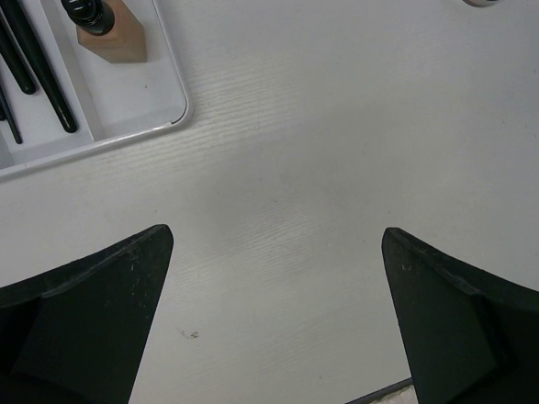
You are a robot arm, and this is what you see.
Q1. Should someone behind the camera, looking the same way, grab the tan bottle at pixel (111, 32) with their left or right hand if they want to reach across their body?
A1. right

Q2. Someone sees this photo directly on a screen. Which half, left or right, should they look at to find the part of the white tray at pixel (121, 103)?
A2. left

